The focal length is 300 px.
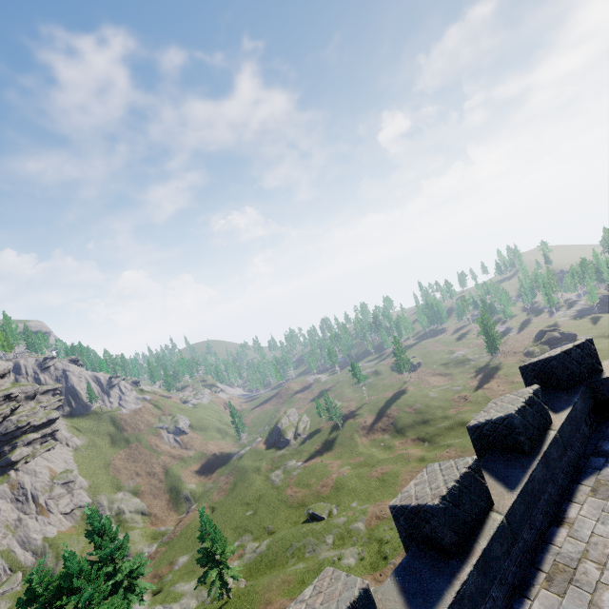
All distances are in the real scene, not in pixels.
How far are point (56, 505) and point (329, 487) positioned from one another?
180ft

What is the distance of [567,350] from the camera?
793 cm

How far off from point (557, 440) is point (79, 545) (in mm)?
80658

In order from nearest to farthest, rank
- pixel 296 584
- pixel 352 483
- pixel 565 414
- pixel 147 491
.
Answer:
1. pixel 565 414
2. pixel 296 584
3. pixel 352 483
4. pixel 147 491

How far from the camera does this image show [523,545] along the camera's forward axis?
5258mm

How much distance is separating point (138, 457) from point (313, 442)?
45.4m

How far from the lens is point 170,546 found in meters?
54.0

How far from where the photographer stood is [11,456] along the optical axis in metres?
61.8

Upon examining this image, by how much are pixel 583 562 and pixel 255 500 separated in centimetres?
6509

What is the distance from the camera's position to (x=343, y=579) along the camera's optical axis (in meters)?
4.25

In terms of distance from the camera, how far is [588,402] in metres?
7.66

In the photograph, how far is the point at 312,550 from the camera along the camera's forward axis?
38688mm

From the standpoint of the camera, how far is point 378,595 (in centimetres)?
461

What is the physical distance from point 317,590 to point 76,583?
114ft

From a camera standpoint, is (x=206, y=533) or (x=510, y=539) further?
(x=206, y=533)

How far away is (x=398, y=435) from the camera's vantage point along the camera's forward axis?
68312 millimetres

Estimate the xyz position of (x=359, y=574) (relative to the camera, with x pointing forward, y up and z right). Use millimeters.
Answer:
(31062, -27519, 5582)

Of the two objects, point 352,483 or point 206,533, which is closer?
point 206,533

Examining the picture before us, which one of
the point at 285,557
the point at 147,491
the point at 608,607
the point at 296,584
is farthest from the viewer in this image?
the point at 147,491

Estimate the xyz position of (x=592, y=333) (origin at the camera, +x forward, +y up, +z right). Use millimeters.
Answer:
(75438, -7190, 71312)

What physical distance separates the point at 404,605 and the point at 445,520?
1.27 m

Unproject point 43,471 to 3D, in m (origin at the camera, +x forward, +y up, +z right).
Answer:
(63.72, -34.95, -54.66)
